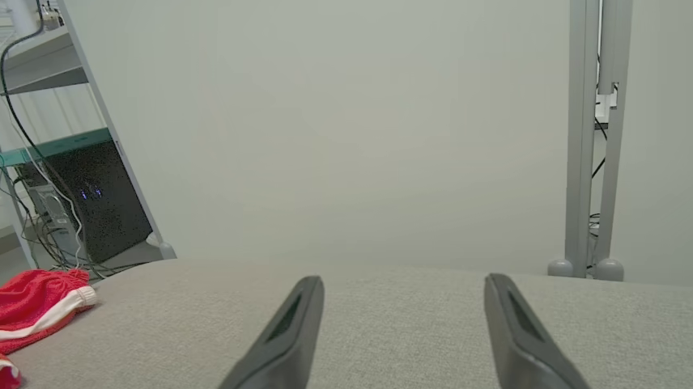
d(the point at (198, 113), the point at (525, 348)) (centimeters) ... 90
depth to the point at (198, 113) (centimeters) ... 89
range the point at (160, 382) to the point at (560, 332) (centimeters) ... 30
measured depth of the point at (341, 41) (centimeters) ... 68
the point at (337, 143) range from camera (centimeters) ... 74
